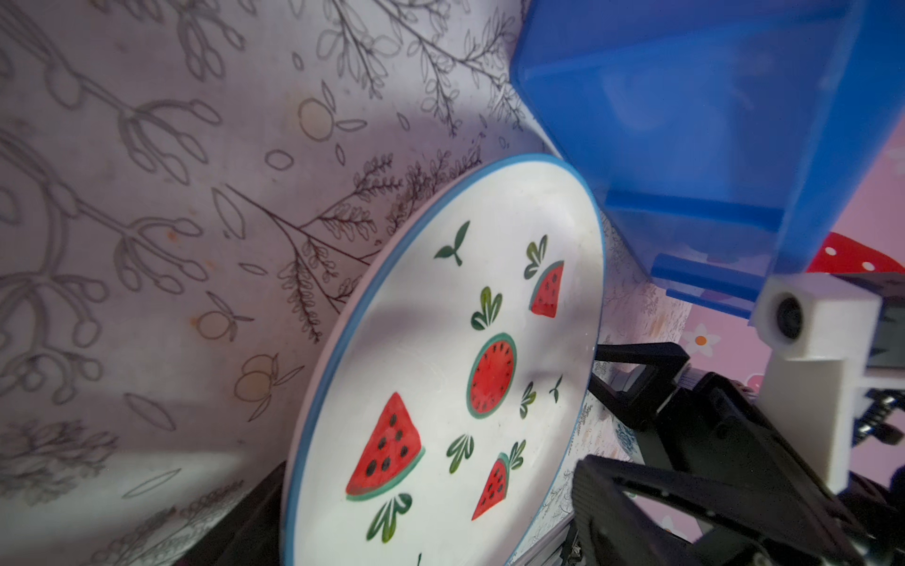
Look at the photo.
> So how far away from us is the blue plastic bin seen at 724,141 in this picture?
10.2 centimeters
